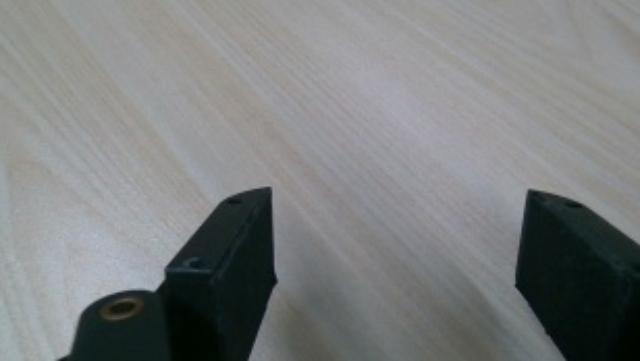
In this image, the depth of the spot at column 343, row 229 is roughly 12 cm.
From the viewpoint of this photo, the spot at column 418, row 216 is 12 cm away.
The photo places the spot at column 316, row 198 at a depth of 13 cm.
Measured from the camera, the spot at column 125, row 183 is 13 cm away.
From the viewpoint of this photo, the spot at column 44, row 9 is 17 cm away.
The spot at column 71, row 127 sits 14 cm from the camera.
